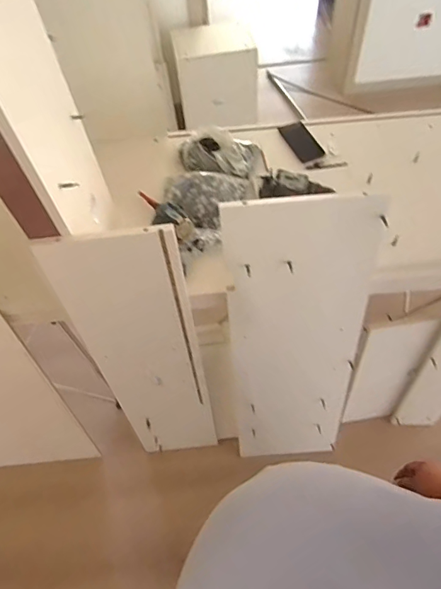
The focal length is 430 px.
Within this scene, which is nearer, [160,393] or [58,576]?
[160,393]

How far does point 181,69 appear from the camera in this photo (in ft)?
6.769

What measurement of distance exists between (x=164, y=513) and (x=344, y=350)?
3.158 feet

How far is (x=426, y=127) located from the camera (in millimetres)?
1292

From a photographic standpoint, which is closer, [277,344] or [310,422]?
[277,344]

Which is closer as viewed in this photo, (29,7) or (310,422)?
(29,7)

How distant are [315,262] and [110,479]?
1.169 m

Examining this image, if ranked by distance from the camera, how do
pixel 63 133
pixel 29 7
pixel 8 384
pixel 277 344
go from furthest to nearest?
pixel 8 384 > pixel 277 344 > pixel 63 133 > pixel 29 7

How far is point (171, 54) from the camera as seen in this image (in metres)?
2.137

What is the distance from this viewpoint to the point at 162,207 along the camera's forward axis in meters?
1.028

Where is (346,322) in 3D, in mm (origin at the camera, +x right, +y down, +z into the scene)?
(314, 70, 1081)

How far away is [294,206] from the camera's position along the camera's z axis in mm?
848

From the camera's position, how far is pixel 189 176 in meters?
1.103

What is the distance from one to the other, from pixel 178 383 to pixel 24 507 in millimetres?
969

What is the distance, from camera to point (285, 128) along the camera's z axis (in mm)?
1271

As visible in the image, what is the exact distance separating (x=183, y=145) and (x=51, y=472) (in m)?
1.291

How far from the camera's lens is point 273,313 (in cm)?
104.6

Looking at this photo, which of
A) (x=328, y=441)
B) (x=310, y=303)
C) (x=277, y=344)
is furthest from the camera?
(x=328, y=441)

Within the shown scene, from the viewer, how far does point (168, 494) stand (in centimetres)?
161.1

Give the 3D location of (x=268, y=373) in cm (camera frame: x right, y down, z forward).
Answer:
(13.8, 22.9, 125.2)

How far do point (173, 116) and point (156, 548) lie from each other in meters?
1.969

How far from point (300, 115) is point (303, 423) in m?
1.740

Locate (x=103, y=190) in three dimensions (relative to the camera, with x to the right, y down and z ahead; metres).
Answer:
(-0.277, -0.246, 1.025)
